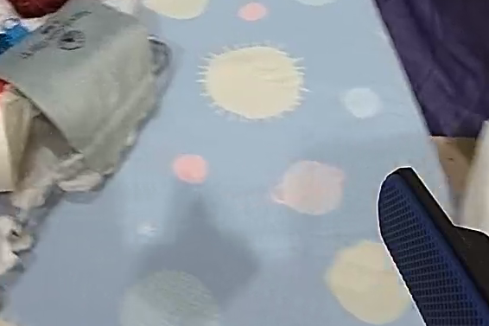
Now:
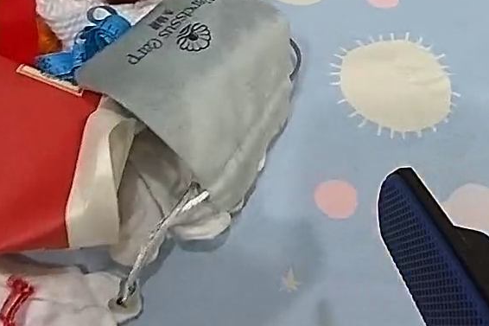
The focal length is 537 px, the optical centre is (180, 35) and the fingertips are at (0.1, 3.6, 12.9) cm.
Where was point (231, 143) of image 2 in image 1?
[98, 120]
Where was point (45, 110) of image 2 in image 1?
out of view
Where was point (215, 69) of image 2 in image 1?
[85, 64]
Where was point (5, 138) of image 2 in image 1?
out of view
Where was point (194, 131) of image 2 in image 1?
[69, 109]
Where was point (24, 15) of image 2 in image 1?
out of view
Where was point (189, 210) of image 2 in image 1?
[66, 168]
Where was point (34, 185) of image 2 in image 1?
out of view
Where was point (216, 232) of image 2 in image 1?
[89, 186]
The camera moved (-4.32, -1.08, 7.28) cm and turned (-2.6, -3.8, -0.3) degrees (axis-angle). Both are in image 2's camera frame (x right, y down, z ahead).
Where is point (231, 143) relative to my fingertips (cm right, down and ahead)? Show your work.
In image 1: (98, 120)
Lens distortion: small
Corrected for the turn = (98, 120) rotated by (2.6, 3.8, 0.3) degrees = (134, 94)
Shift in x = 134 - 231 = -97 px
Pixels from centre = 134 - 180 = -46 px
Depth = (focal length * move right - pixels from centre * move ahead) / shift = (537 * (-4.32) - (-46) * 7.28) / (-97) = (-2319.84 - (-334.88)) / (-97) = -1984.96 / (-97) = 20.5 cm
Right of the camera = (x - centre x) * depth / focal length = (231 - 180) * 20.5 / 537 = 1.9 cm
Down from the camera = (y - centre y) * depth / focal length = (143 - 35) * 20.5 / 537 = 4.1 cm
Offset = (right, down, depth) - fingertips = (1.9, 4.1, 20.5) - (0.1, 3.6, 12.9) = (1.8, 0.5, 7.6) cm
Would closing now pinch that exact spot? no
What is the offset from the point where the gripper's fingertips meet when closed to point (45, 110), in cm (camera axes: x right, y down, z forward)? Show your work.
In image 1: out of view, so can't triangulate
Estimated depth ~ 19.3 cm
Right of the camera ~ -5.0 cm
Down from the camera ~ 2.8 cm
Offset = (right, down, depth) - fingertips = (-5.0, 2.8, 19.3) - (0.1, 3.6, 12.9) = (-5.1, -0.8, 6.4) cm
Would closing now pinch that exact spot? no
